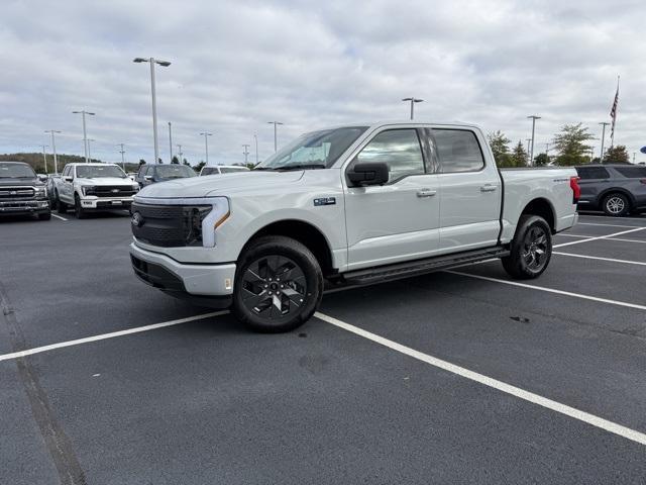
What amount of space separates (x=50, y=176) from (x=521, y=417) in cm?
2321

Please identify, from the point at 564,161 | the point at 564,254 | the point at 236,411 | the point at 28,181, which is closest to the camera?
the point at 236,411

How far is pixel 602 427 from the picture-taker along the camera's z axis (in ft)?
9.60

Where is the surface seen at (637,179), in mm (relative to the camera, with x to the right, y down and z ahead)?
(9961, -1999, 16094)

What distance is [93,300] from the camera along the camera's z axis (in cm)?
581

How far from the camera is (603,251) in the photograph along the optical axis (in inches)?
366

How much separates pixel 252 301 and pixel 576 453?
273 centimetres

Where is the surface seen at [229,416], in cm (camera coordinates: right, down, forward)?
(-57, 106, 309)

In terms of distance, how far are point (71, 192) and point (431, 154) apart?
15231mm

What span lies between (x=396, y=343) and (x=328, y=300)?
1.55m

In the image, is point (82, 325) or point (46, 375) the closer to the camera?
point (46, 375)

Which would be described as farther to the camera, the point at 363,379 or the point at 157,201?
the point at 157,201

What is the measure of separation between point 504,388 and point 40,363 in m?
3.45

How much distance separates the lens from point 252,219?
4285 millimetres

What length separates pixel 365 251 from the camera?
4.98 m

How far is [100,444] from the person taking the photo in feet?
9.16

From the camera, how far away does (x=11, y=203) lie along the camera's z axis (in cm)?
1489

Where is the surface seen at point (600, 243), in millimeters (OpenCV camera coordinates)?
(5671, 10, 10398)

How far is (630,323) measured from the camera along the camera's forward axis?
4840 millimetres

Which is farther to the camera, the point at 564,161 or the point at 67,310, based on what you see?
the point at 564,161

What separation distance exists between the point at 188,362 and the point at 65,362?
96 centimetres

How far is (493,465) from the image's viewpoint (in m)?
2.57

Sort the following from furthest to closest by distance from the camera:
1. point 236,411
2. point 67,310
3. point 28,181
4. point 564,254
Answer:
point 28,181 > point 564,254 > point 67,310 > point 236,411
